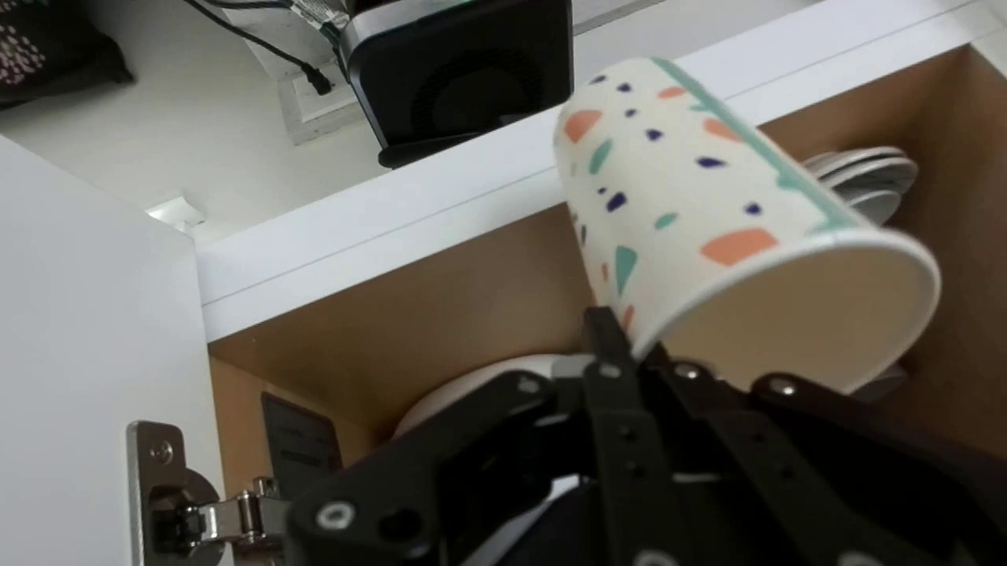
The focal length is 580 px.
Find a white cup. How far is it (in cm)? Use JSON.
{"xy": [676, 177], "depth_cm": 15.6}
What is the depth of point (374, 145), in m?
0.729
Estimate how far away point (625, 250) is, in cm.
15.7
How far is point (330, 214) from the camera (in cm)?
26.0
